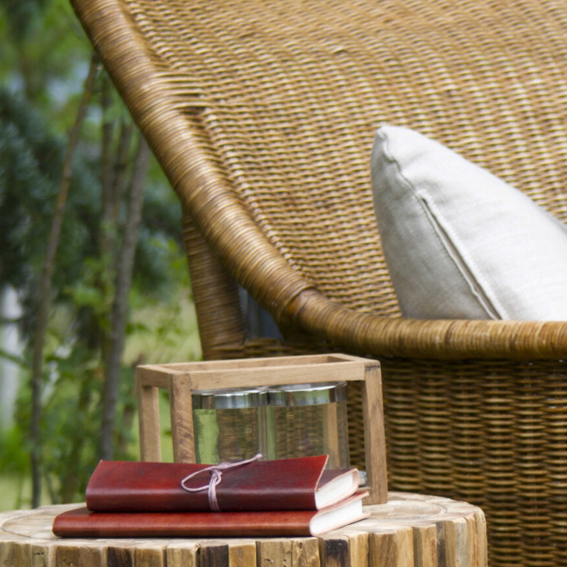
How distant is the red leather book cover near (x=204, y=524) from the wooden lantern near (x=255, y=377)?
Approx. 0.20 m
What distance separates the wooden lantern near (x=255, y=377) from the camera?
Approx. 1.82 m
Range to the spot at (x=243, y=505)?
Approx. 1.65 m
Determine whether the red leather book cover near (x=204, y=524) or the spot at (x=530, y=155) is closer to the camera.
The red leather book cover near (x=204, y=524)
